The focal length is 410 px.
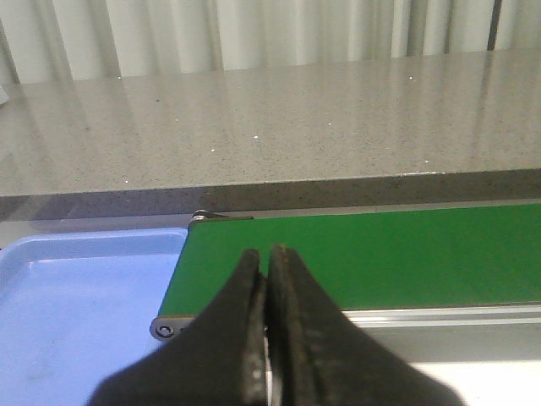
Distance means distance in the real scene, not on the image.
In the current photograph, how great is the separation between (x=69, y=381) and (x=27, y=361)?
62mm

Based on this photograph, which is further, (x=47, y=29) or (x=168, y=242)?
(x=47, y=29)

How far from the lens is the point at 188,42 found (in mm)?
1075

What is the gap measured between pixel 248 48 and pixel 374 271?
83.0 cm

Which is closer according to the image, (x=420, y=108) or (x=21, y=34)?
(x=420, y=108)

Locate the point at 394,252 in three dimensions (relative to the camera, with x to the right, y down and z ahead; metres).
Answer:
(0.124, 0.069, 0.419)

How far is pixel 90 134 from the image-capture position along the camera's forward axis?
2.447ft

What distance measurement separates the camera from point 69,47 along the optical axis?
108.2cm

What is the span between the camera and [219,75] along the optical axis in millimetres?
1068

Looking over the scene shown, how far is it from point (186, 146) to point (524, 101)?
56.9 centimetres

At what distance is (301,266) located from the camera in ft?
0.34

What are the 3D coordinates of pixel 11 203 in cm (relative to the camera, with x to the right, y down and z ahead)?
(-34.6, 2.6, 55.6)

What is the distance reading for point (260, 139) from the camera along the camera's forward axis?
66.0 cm

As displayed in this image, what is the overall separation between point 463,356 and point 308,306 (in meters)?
0.38

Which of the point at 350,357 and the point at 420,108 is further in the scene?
the point at 420,108

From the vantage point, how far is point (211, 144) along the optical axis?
65.6 cm

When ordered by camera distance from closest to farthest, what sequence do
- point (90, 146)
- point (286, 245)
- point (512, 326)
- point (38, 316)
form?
point (512, 326), point (286, 245), point (38, 316), point (90, 146)

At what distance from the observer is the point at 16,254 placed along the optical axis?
557mm

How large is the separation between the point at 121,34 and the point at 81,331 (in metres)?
0.83

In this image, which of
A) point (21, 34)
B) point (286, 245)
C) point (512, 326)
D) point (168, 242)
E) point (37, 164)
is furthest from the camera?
point (21, 34)

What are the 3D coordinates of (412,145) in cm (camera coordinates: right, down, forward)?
(19.9, -5.4, 58.3)

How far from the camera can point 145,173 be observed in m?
0.58

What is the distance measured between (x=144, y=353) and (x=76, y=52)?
3.059 feet
